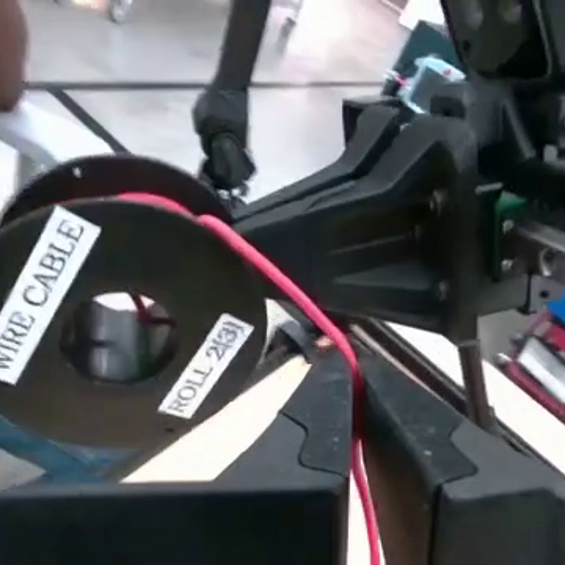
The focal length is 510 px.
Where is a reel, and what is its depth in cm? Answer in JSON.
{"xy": [82, 245], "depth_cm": 10.1}
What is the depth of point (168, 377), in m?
0.12
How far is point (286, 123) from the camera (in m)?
2.97
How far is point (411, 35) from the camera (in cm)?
218.3
